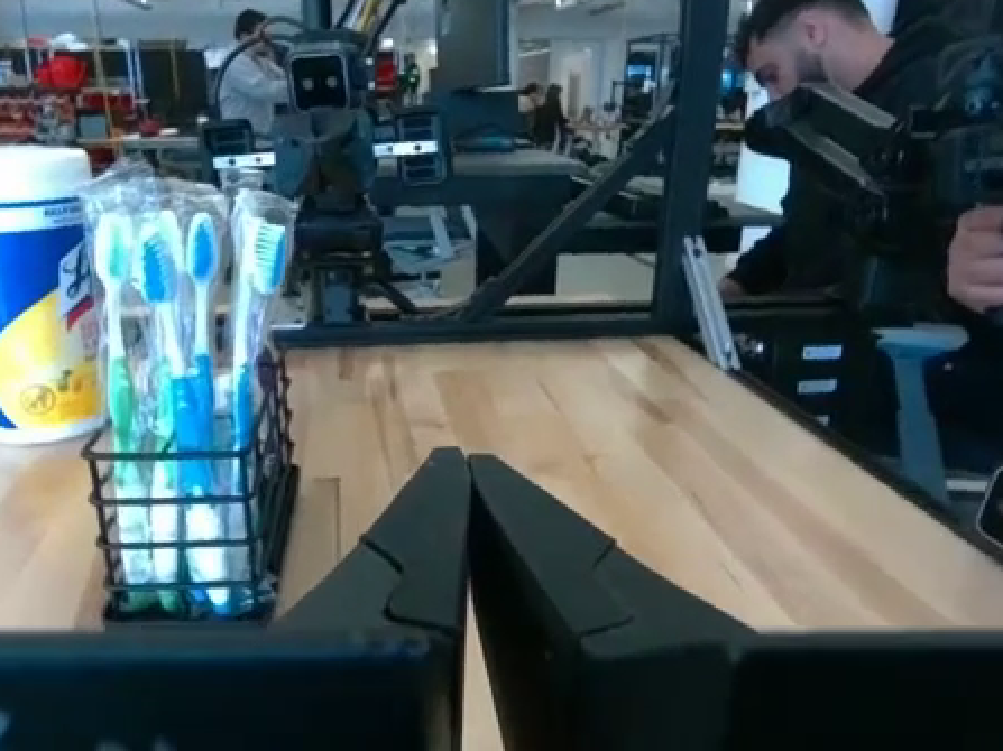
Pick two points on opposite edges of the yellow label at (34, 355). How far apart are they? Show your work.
True span ≈ 8.8 cm
Edges: (18, 317), (64, 424)
Apparent span = √((64 − 18)² + (424 − 317)²) = 116 px
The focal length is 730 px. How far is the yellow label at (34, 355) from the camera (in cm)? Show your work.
Depth = focal length × true span / apparent span = 730 × 8.8 / 116 = 55.4 cm
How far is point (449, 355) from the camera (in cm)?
73.5
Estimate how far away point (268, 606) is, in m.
0.37
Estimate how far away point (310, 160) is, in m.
0.51
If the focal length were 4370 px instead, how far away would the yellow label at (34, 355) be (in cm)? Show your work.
Depth = focal length × true span / apparent span = 4370 × 8.8 / 116 = 331.5 cm
